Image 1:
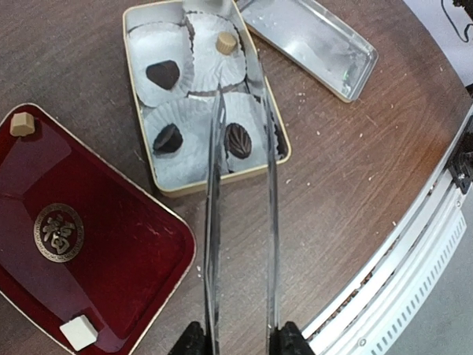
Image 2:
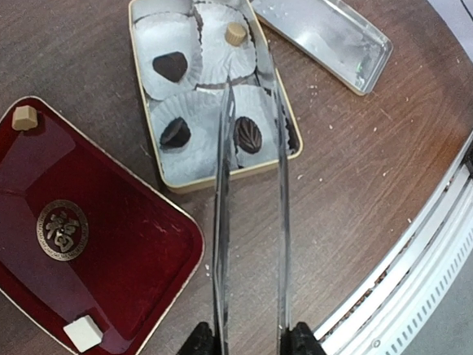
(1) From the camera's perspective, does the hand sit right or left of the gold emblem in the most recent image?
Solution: right
